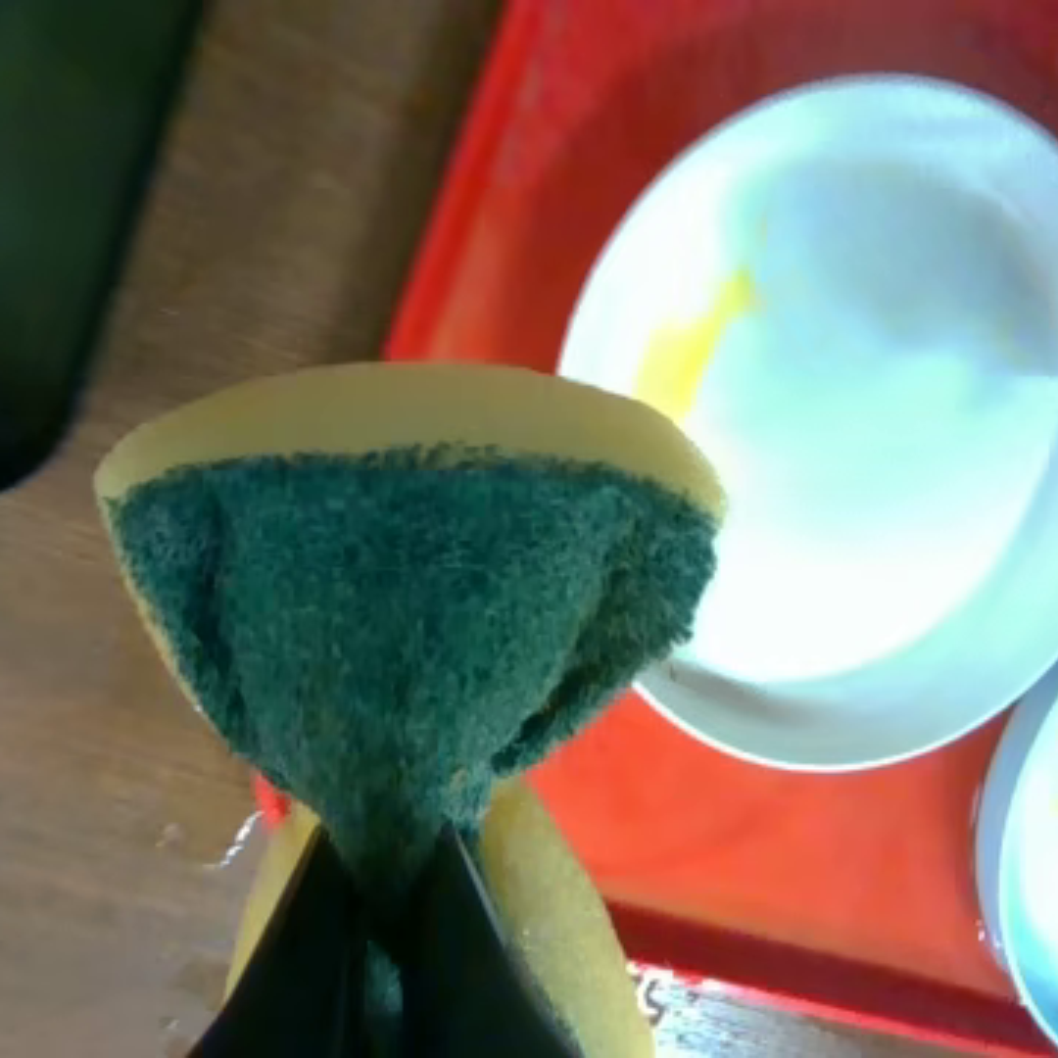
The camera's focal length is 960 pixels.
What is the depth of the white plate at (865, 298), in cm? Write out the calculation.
True size ~ 19.7 cm
Opposite edges: (794, 92), (955, 737)
Size in the image = sqrt((955 - 794)**2 + (737 - 92)**2) = 665 px
Depth = focal length * true size / size in the image = 960 * 19.7 / 665 = 28.4 cm
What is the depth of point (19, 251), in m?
0.230
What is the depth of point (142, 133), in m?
0.232
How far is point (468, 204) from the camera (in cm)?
25.2
